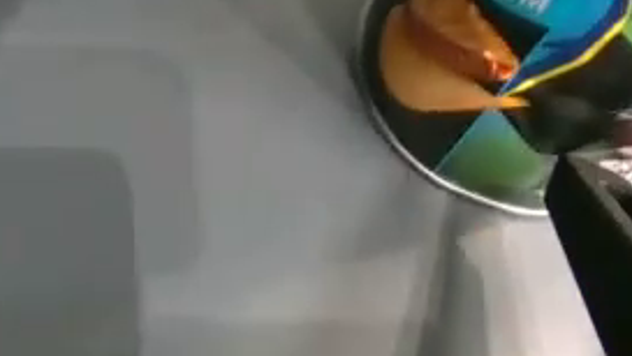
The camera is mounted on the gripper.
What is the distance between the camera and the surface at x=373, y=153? ~0.161 m
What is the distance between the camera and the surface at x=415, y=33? ~0.132 m
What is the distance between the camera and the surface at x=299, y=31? ~0.170 m
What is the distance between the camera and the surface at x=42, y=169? ~0.149 m
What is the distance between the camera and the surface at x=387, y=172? ~0.160 m
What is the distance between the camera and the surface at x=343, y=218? ~0.154 m
